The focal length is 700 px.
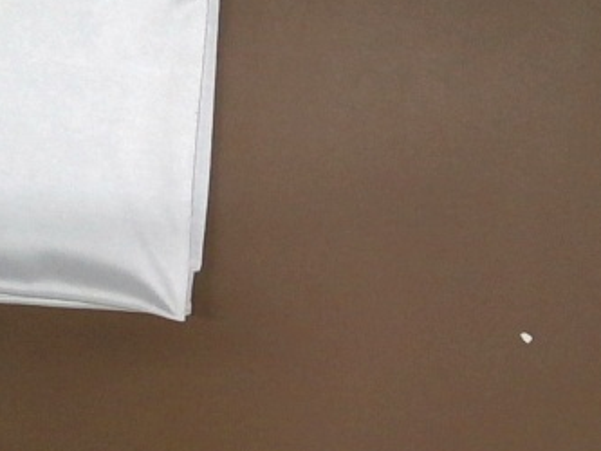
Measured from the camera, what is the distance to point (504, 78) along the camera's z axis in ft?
1.899

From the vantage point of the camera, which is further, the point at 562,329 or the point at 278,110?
the point at 562,329

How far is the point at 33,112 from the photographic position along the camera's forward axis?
551 millimetres

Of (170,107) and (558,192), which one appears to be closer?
(170,107)

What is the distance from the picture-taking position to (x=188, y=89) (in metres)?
0.555

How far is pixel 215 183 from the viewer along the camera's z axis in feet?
1.880

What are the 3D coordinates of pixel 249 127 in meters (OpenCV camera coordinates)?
(-0.042, -0.080, 0.569)

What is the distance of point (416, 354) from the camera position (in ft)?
1.977

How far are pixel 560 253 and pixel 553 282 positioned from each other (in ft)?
0.083

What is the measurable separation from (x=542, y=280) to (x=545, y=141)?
117mm

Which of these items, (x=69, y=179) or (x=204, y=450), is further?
(x=204, y=450)

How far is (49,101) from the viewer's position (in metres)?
0.551

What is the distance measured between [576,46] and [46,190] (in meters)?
0.448

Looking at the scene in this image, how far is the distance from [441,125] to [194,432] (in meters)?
0.333

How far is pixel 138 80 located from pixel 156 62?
0.067 feet

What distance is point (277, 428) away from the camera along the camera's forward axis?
23.73 inches

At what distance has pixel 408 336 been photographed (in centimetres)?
60.0

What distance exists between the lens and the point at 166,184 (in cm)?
56.2

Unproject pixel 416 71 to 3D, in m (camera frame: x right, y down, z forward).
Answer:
(0.093, -0.125, 0.573)

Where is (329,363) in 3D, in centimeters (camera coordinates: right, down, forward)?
(2.4, 11.8, 59.9)

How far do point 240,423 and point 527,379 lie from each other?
0.818ft
